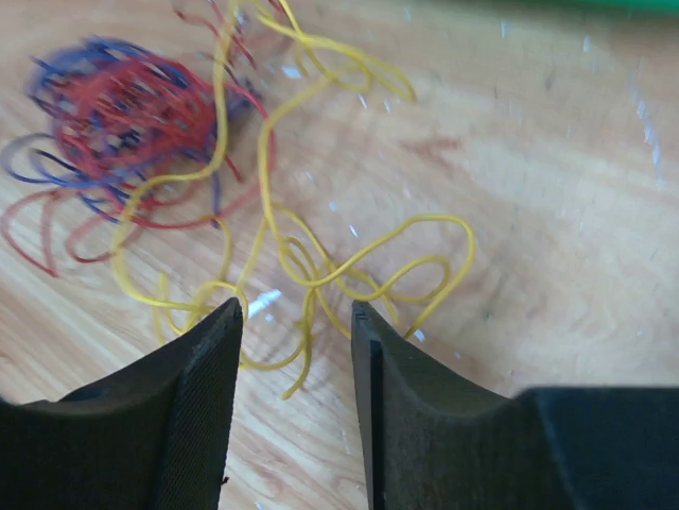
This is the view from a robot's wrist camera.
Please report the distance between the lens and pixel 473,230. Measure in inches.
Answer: 7
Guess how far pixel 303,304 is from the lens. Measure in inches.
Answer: 7
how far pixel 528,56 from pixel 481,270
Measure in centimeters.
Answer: 8
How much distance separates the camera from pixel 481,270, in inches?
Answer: 7
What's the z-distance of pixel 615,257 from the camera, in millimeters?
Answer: 154
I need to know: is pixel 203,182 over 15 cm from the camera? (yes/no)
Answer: Yes
